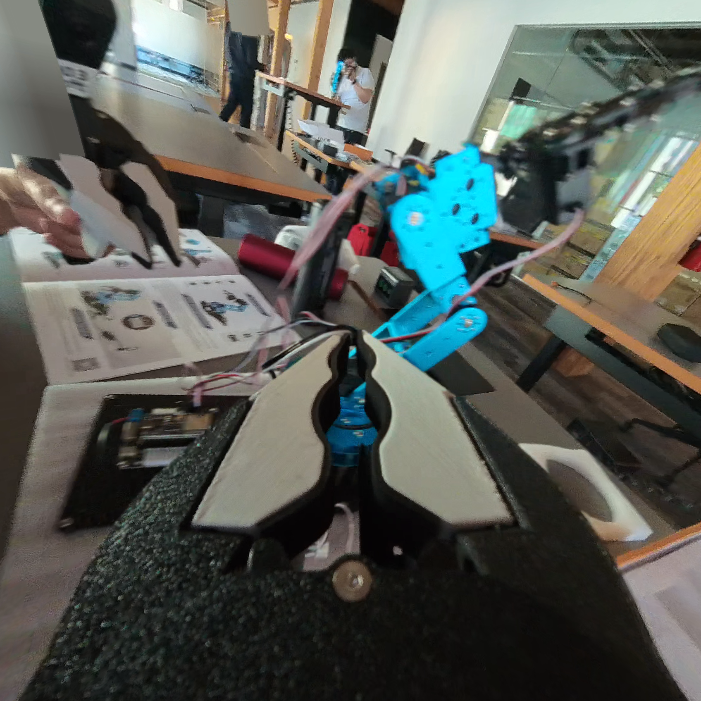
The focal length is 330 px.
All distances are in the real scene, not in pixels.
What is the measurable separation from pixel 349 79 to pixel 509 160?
15.482 feet

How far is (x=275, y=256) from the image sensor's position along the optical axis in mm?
615

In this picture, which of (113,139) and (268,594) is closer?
(268,594)

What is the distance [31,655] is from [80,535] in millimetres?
64

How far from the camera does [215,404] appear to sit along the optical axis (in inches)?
13.53

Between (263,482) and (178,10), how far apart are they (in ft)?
25.36

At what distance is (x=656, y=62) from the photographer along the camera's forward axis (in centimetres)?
333.3

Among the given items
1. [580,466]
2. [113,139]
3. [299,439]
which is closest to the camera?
[299,439]

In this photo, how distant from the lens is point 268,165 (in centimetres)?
127.4

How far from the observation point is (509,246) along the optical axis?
5.685 feet

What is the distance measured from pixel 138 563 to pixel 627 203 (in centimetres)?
462.0

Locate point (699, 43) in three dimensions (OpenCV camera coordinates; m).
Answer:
(3.178, -2.774, 3.119)

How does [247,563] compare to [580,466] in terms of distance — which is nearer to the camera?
[247,563]

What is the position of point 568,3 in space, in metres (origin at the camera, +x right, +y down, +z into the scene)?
(2.361, -3.725, 3.761)

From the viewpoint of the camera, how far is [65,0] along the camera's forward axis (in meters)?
0.22

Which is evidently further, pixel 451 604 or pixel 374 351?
pixel 374 351

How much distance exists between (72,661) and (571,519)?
84mm

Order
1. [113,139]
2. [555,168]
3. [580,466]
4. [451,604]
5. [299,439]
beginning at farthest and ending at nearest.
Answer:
1. [580,466]
2. [113,139]
3. [555,168]
4. [299,439]
5. [451,604]

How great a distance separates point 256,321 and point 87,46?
31.3 cm

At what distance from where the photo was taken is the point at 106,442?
0.26 metres

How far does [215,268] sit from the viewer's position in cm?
59.7

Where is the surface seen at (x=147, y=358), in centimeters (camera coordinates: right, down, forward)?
(-23.1, 1.1, 38.5)

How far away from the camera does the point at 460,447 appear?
78 mm
